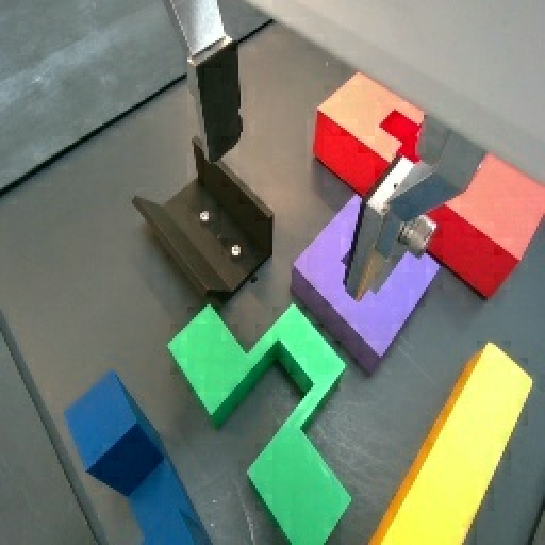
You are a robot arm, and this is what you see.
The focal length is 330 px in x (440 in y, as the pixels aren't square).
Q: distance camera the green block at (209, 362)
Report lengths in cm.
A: 26.8cm
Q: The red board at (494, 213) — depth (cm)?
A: 30.9cm
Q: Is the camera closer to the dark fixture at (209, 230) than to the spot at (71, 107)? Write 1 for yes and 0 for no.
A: 1
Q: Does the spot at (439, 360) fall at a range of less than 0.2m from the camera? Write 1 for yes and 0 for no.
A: 0
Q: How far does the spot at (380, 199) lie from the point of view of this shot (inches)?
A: 4.3in
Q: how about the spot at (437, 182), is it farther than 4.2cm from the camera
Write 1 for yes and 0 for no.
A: 1
